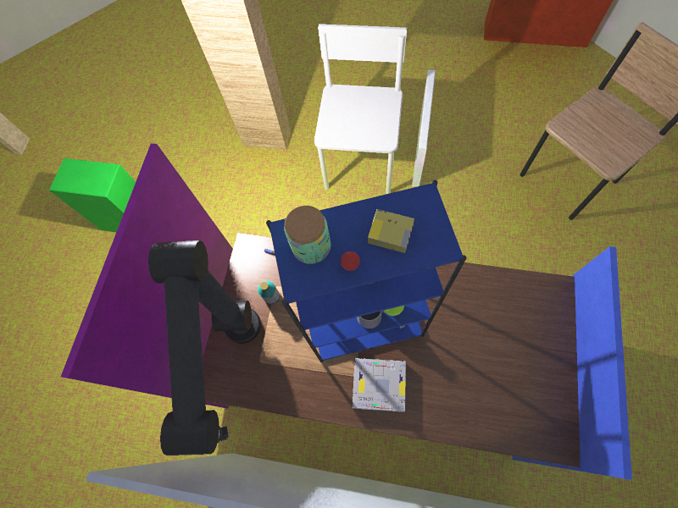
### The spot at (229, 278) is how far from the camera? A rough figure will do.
1.8 metres

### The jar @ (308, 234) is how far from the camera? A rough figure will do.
0.8 metres

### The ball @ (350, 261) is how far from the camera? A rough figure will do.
0.9 metres

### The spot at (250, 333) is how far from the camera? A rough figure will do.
1.6 metres

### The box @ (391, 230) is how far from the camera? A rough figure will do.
0.9 metres

